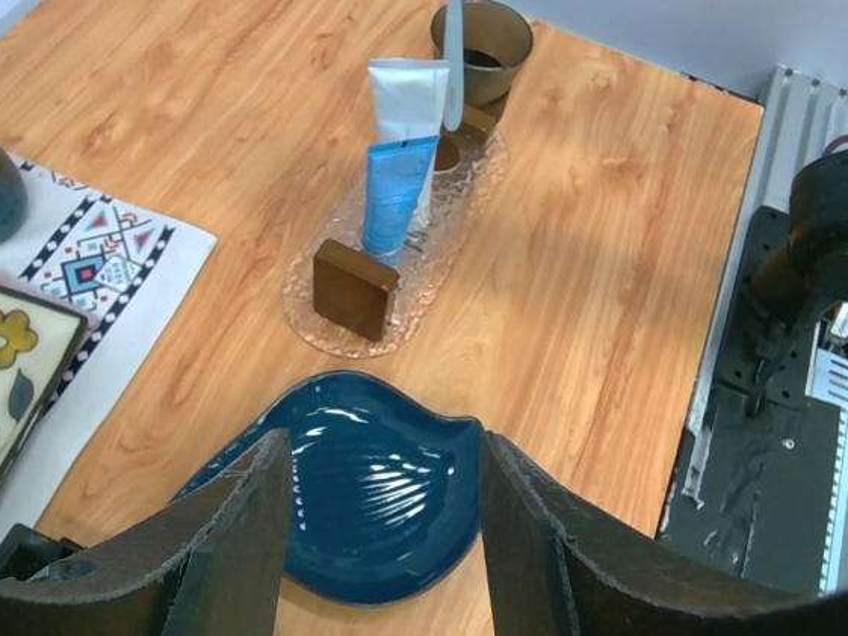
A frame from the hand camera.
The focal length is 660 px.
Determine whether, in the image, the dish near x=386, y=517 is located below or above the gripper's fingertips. In the image, the dish near x=386, y=517 is below the gripper's fingertips.
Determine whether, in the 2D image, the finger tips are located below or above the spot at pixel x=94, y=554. In the 2D image, the finger tips are above the spot at pixel x=94, y=554.
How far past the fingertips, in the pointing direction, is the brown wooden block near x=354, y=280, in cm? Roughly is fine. Looks like 25 cm.
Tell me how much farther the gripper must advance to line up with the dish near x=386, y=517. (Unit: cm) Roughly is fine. Approx. 12 cm.
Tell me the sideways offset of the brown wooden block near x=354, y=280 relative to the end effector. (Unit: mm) I'd say 25 mm left.
